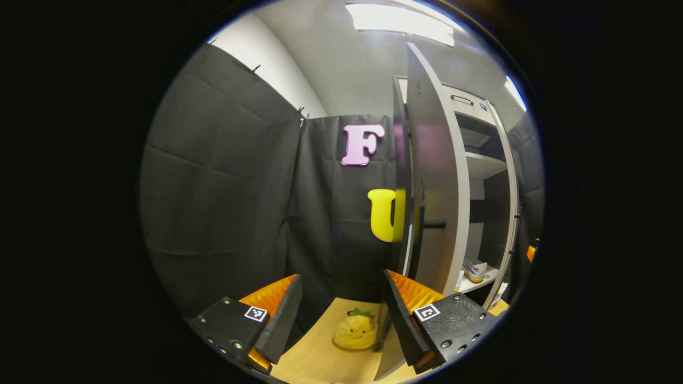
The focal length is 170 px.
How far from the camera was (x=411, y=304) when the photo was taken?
8.3cm
